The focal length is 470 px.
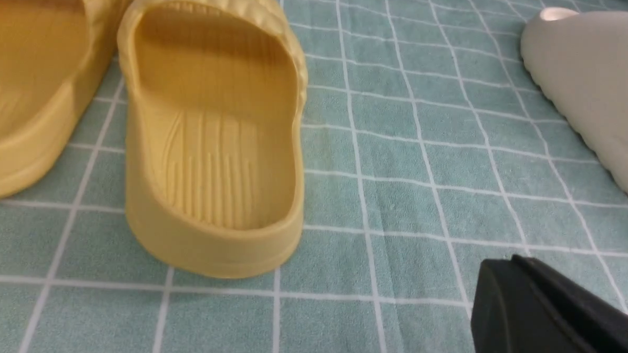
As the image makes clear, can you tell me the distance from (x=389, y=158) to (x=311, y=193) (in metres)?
0.061

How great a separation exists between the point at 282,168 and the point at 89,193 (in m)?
0.094

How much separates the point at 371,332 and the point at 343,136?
0.420 ft

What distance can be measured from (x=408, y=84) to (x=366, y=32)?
0.069 m

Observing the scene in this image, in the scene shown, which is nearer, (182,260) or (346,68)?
(182,260)

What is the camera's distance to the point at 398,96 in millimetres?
338

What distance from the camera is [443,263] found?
0.808 feet

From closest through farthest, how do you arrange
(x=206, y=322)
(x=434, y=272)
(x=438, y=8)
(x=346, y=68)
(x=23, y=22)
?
(x=206, y=322) → (x=434, y=272) → (x=23, y=22) → (x=346, y=68) → (x=438, y=8)

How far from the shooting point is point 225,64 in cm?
30.3

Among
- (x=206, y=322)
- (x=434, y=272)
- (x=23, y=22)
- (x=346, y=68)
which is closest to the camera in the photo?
(x=206, y=322)

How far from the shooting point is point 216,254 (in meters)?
0.199

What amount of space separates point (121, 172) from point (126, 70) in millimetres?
52

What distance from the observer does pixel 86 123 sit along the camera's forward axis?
26.3 centimetres

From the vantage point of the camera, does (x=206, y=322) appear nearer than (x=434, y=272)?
Yes

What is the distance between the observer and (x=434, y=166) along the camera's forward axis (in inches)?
11.66

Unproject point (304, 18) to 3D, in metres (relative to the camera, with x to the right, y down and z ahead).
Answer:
(-0.008, -0.128, 0.384)

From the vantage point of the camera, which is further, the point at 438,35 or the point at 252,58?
the point at 438,35

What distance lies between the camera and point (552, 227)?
0.280 metres

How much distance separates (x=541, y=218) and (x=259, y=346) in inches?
7.35

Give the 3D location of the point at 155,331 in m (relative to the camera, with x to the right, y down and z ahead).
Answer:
(-0.064, 0.063, 0.196)

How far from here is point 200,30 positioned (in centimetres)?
31.9

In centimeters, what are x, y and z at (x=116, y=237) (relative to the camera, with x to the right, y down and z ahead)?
(-9.0, 2.8, 22.1)

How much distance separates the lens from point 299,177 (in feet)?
0.768
